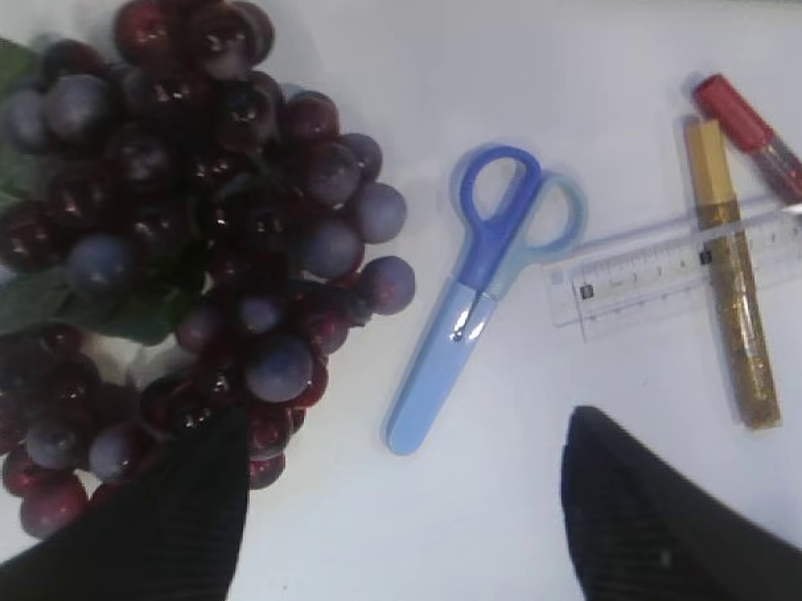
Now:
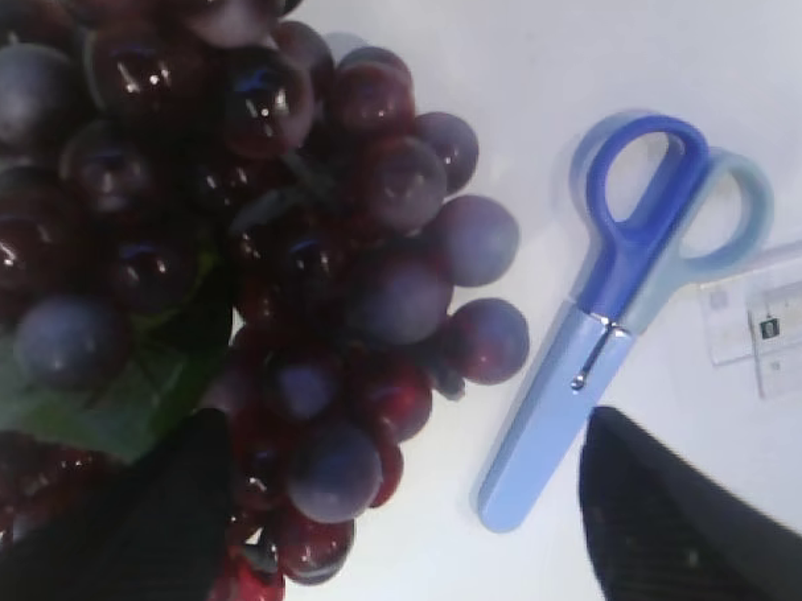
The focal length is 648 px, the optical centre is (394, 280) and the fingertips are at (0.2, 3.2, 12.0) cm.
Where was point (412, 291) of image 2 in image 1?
[335, 238]
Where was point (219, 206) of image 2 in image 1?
[206, 185]
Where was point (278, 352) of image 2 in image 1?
[239, 292]
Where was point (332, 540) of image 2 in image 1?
[274, 432]
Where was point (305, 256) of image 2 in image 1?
[264, 219]
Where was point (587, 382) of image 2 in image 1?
[463, 335]
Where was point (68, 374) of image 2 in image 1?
[103, 284]
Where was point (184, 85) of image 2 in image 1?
[196, 99]
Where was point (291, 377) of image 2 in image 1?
[249, 305]
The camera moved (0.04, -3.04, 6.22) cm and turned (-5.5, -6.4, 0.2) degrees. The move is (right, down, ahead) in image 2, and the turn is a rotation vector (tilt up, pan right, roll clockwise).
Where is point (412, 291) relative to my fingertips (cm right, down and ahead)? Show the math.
Same point in image 1: (335, 238)
Lens distortion: small
Without the rotation = (335, 238) rotated by (5.5, 6.4, -0.2) degrees = (407, 175)
Parallax in y = 175 - 291 = -116 px
Pixels from centre = 175 - 280 = -105 px
Depth = (focal length * move down - pixels from centre * move ahead) / parallax = (648 * (-3.04) - (-105) * 6.22) / (-116) = (-1969.92 - (-653.1)) / (-116) = -1316.82 / (-116) = 11.4 cm
Right of the camera = (x - centre x) * depth / focal length = (412 - 394) * 11.4 / 648 = 0.3 cm
Down from the camera = (y - centre y) * depth / focal length = (291 - 280) * 11.4 / 648 = 0.2 cm
Offset = (right, down, depth) - fingertips = (0.3, 0.2, 11.4) - (0.2, 3.2, 12.0) = (0.1, -3.0, -0.6) cm
Is that point where the fingertips would close? no
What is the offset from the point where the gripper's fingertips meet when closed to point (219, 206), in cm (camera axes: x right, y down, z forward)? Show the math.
Same point in image 1: (206, 185)
Lens distortion: small
Without the rotation = (206, 185) rotated by (5.5, 6.4, -0.2) degrees = (279, 124)
Parallax in y = 124 - 206 = -82 px
Pixels from centre = 124 - 280 = -156 px
Depth = (focal length * move down - pixels from centre * move ahead) / parallax = (648 * (-3.04) - (-156) * 6.22) / (-82) = (-1969.92 - (-970.32)) / (-82) = -999.6 / (-82) = 12.2 cm
Right of the camera = (x - centre x) * depth / focal length = (219 - 394) * 12.2 / 648 = -3.3 cm
Down from the camera = (y - centre y) * depth / focal length = (206 - 280) * 12.2 / 648 = -1.4 cm
Offset = (right, down, depth) - fingertips = (-3.3, -1.4, 12.2) - (0.2, 3.2, 12.0) = (-3.5, -4.6, 0.2) cm
Is that point where the fingertips would close? no
